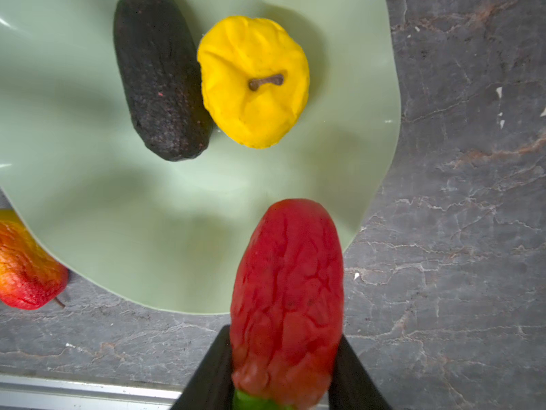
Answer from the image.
nearest to cam (the spot at (471, 277)|the spot at (478, 28)) = the spot at (478, 28)
distance to the spot at (338, 102) minus distance to the spot at (279, 89) = 30 mm
shallower of the spot at (498, 85) and the spot at (477, 296) = the spot at (498, 85)
the spot at (234, 79) observed depth = 119 mm
Distance (the spot at (471, 277), the spot at (279, 89)) = 255 mm
